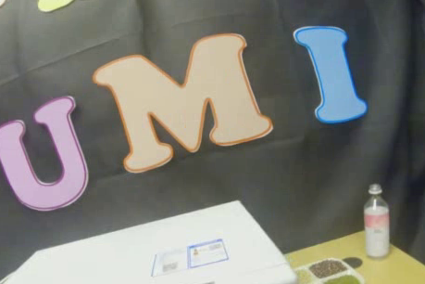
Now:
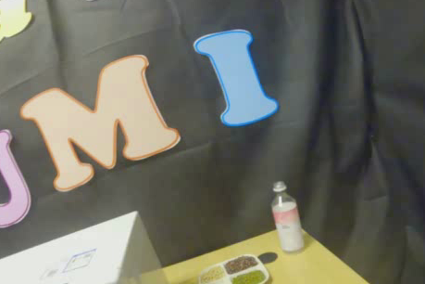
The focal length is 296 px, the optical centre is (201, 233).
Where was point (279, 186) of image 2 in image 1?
[374, 188]
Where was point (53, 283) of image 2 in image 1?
[187, 281]
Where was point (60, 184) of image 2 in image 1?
[131, 164]
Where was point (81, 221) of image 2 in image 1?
[149, 210]
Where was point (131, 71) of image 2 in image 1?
[227, 49]
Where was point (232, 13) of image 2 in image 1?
[327, 10]
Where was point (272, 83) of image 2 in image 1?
[363, 84]
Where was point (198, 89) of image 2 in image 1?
[293, 79]
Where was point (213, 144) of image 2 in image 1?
[304, 138]
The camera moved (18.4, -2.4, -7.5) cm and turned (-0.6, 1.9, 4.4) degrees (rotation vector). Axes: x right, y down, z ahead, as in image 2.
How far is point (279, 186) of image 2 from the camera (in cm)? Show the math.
In image 1: (374, 188)
Lens distortion: too large to triangulate
Depth by eye ≈ 68.0 cm
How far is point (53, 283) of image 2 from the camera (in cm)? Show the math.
In image 1: (187, 281)
Lens distortion: too large to triangulate
Depth by eye ≈ 37.7 cm
